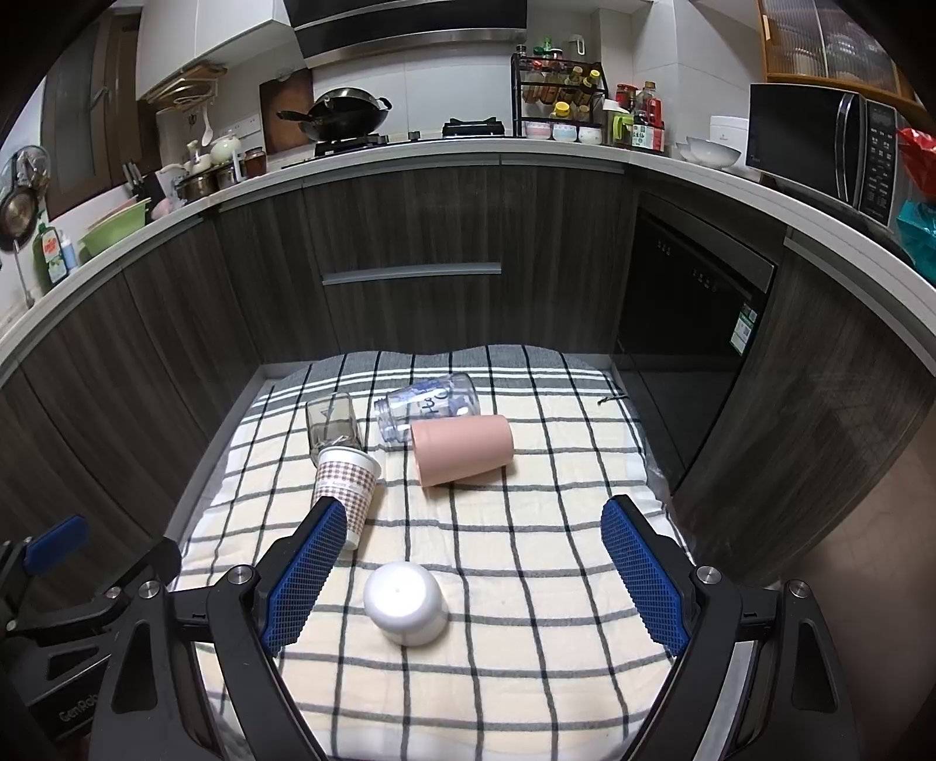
- Is the pink cup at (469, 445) over 20 centimeters wide? True or false?
- false
- With the camera as the reference point, is the pink cup farther or closer than the cloth at (544, 661)?
- farther
- To reach the pink cup, which vertical direction in the picture must the cloth at (544, 661) travel?
- up
